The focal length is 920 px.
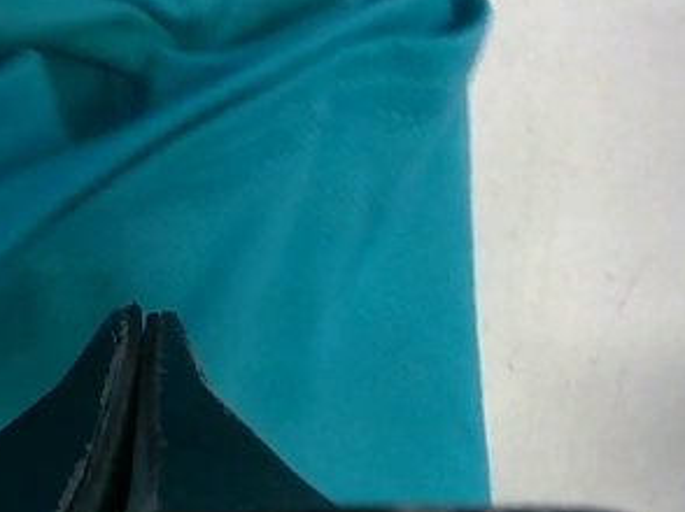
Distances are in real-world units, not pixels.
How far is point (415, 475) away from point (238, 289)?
80 mm

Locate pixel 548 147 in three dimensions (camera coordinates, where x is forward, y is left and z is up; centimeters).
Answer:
(25.6, -5.4, 2.9)

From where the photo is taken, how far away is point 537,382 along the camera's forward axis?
275 millimetres

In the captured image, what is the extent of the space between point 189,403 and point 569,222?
18.7cm

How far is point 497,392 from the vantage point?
0.27 m

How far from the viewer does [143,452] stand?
0.09m

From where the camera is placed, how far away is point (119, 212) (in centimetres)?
16.8

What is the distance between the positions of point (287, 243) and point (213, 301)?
2.1cm

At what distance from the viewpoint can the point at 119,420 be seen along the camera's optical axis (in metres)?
0.10

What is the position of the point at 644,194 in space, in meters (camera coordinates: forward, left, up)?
(0.283, -0.086, 0.018)

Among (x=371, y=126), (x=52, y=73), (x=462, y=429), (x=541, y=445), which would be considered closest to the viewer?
(x=52, y=73)

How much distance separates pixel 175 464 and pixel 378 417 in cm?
14.9

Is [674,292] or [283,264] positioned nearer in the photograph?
[283,264]

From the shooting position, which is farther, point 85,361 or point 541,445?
point 541,445

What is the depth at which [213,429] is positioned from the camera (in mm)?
93

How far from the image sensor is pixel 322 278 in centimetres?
20.4

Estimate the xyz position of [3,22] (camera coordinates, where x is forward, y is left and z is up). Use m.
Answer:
(0.147, 0.057, 0.040)

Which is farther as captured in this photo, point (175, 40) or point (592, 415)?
point (592, 415)

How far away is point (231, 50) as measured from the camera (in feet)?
0.58

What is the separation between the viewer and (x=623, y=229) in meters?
0.28

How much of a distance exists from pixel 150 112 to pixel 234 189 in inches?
0.93

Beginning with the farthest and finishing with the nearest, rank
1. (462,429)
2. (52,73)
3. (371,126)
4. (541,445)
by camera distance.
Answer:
(541,445)
(462,429)
(371,126)
(52,73)

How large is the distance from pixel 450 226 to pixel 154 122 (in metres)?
0.09
